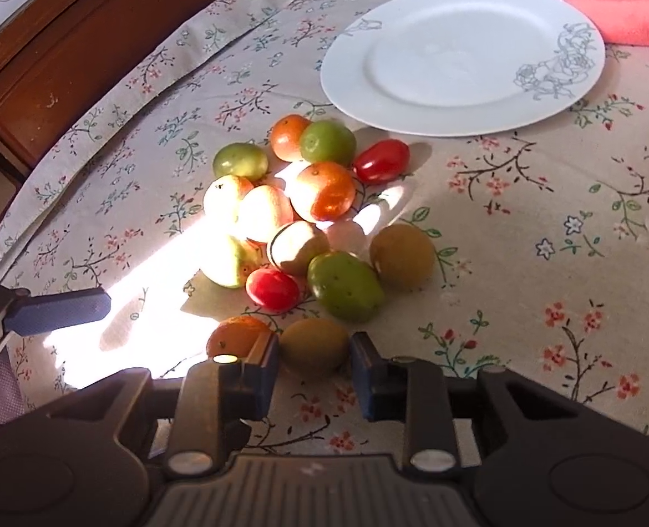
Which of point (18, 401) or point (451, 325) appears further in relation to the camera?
point (18, 401)

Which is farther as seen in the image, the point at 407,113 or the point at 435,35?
the point at 435,35

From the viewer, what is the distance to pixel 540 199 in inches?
7.13

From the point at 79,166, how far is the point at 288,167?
9.36 inches

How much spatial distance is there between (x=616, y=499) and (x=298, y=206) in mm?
189

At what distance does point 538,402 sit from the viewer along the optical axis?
7.4cm

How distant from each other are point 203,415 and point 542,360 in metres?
0.135

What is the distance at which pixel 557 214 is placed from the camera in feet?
0.570

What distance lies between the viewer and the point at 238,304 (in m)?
0.213

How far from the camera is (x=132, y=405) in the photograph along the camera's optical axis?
71mm

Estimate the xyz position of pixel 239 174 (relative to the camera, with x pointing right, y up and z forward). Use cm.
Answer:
(-5.2, 5.4, 24.4)

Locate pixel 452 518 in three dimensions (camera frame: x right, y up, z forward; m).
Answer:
(0.017, -0.034, 0.046)

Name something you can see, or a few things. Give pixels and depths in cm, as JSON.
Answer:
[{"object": "brownish-green fruit", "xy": [314, 346], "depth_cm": 14.3}]

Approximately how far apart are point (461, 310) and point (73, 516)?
16.1cm

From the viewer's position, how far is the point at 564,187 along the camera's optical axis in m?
0.179

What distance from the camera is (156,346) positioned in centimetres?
21.8

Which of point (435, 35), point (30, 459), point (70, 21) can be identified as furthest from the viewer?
point (70, 21)

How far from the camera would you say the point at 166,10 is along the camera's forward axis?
377 mm
